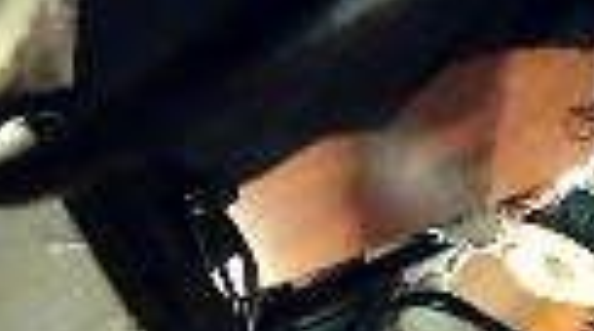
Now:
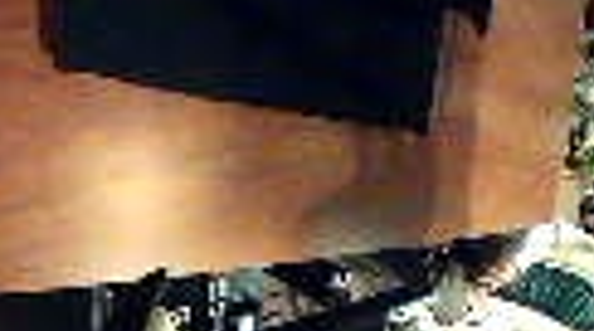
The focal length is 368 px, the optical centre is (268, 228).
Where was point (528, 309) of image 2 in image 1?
[564, 237]
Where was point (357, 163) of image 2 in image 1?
[356, 180]
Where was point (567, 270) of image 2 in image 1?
out of view
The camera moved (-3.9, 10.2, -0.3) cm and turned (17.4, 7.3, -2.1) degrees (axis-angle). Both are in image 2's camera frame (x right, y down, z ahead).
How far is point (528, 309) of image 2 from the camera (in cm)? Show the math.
Same point in image 1: (564, 237)
Lens distortion: too large to triangulate
Depth by eye ≈ 102.4 cm
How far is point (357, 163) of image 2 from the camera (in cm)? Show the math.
Same point in image 1: (356, 180)
Lens distortion: small
Without the rotation = (356, 180) rotated by (-17.4, -7.3, 2.1) degrees = (307, 295)
Disparity in y = 295 - 163 = 132 px
Pixels from centre = 295 - 228 = 67 px
Depth = (focal length · move down - pixels from centre · move ahead) / disparity = (368 · 10.2 - 67 · (-0.3)) / 132 = (3753.6 - (-20.1)) / 132 = 3773.7 / 132 = 28.6 cm
